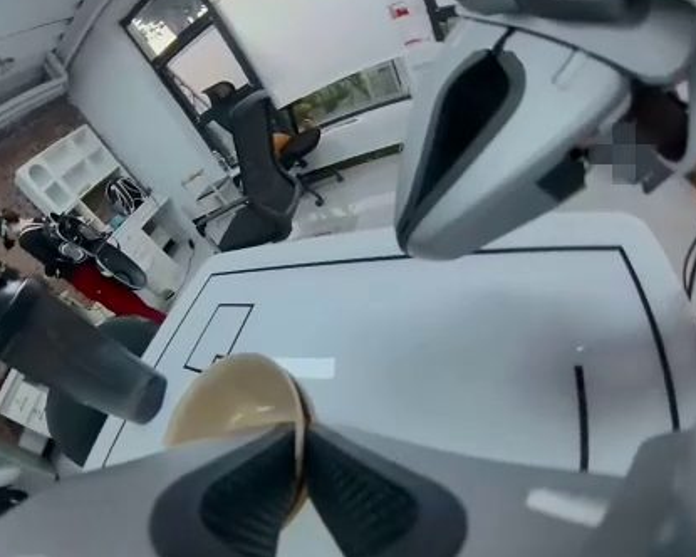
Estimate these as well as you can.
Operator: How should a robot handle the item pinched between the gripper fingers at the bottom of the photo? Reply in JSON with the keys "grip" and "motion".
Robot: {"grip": "hold the rim firmly without squeezing too hard", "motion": "move slowly and keep it level before lowering it gently"}
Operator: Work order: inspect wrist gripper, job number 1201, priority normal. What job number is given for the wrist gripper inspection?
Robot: The job number for the wrist gripper inspection is 1201.
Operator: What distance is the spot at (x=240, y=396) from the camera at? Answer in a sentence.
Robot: I'd estimate 15.5 centimetres.
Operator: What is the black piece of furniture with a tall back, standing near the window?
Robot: An office chair
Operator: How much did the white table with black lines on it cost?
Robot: Can't tell from the photo
